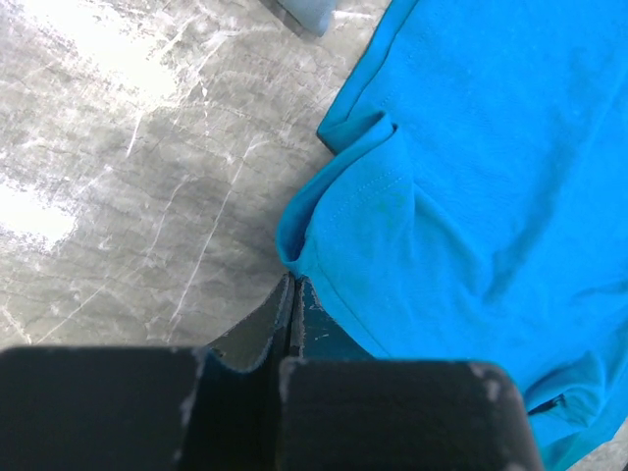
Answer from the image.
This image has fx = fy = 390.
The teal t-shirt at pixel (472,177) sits 245 mm from the camera.
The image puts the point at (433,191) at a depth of 233 mm.
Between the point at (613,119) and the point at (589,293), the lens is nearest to the point at (613,119).
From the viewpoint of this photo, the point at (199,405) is 36 mm away.
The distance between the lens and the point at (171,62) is 159 mm.
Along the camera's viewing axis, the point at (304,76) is 184 mm out.
